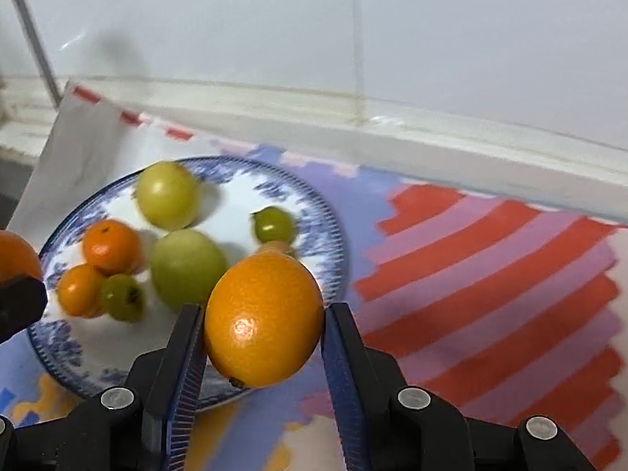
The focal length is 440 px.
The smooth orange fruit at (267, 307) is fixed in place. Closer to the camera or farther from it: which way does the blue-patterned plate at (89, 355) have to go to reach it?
closer
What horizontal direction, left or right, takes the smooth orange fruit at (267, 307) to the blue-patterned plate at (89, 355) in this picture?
left
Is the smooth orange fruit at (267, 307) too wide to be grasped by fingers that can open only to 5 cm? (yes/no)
no
